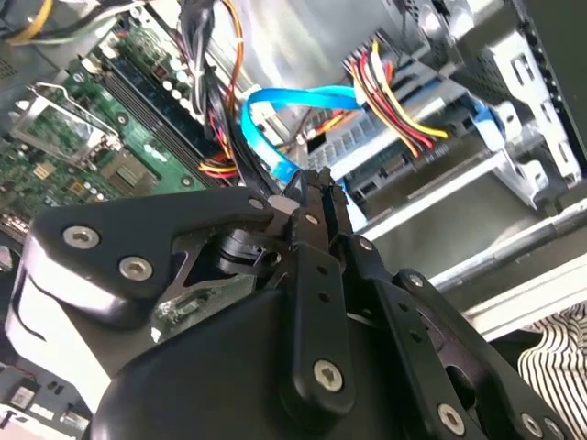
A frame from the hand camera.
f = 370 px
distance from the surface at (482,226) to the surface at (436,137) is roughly 9.3cm
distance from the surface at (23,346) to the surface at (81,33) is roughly 27.7cm
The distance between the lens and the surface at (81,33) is 27.1cm.
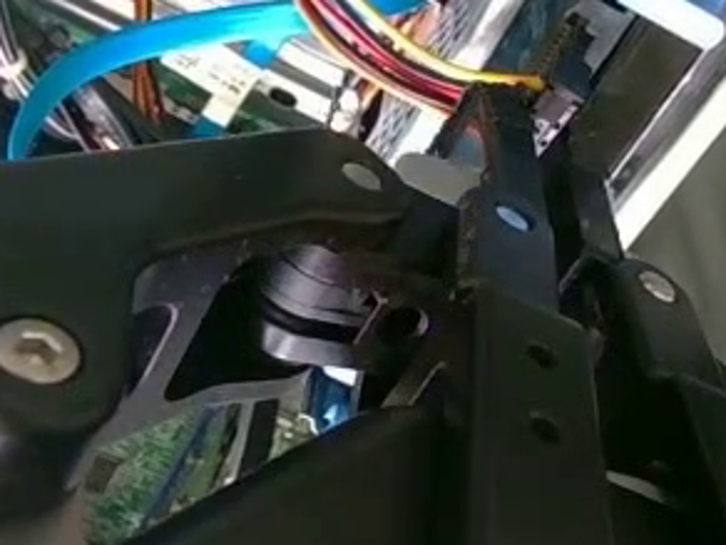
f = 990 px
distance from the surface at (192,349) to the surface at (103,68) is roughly 10.8cm
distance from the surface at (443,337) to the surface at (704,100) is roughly 8.3cm
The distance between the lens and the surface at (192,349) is 10.7cm.
